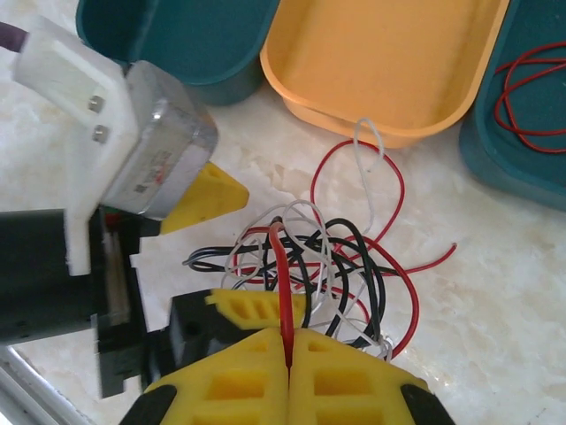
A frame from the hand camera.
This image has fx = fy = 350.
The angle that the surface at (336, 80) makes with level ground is 1°.
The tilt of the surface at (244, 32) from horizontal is 4°.
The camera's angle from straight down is 10°.
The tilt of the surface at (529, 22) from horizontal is 2°.
